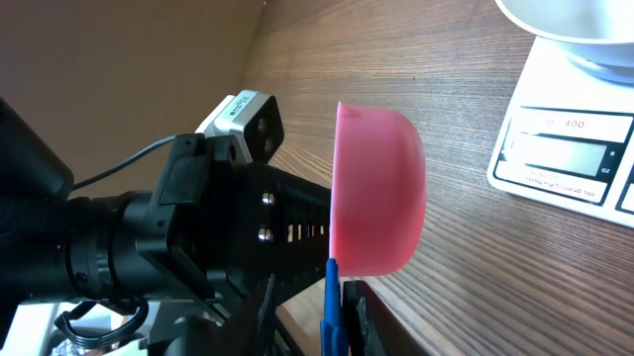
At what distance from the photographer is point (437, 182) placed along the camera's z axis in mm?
300

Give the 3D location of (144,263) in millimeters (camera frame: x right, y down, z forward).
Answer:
(-79, 40, 150)

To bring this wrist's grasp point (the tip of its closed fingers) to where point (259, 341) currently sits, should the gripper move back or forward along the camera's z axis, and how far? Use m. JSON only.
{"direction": "back", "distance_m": 0.026}

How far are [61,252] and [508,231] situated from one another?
0.929ft

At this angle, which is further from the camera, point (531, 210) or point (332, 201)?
point (531, 210)

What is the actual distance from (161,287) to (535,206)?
248 millimetres

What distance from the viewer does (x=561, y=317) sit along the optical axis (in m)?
0.205

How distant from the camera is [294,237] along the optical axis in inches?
6.45

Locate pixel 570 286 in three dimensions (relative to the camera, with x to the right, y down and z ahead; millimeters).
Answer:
(165, 70, 205)

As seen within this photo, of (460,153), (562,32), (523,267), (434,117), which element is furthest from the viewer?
(434,117)

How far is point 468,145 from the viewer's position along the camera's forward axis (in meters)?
0.284

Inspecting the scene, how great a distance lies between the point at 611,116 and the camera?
0.190 m

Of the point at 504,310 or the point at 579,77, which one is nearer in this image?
the point at 579,77

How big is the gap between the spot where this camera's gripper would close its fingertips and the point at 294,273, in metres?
0.056

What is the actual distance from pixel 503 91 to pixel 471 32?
7.8cm

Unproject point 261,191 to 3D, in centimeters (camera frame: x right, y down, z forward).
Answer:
(-2.7, 0.7, 16.3)

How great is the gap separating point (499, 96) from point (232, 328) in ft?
0.942

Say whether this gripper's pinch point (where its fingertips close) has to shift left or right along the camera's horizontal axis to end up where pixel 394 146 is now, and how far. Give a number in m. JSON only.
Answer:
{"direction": "right", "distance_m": 0.029}

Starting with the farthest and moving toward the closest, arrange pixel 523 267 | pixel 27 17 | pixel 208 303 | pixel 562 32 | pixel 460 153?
pixel 27 17, pixel 460 153, pixel 523 267, pixel 562 32, pixel 208 303

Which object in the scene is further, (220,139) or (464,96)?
(464,96)

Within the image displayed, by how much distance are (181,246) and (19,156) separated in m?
0.080

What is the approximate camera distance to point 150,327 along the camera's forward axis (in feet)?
1.090

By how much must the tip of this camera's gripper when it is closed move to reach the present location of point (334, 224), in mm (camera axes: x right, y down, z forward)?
(7, -19, 15)

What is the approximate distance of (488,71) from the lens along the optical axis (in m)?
0.283

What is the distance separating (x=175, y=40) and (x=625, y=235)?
2.660ft

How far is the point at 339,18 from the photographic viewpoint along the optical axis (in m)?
0.509

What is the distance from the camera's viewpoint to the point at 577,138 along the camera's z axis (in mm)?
202
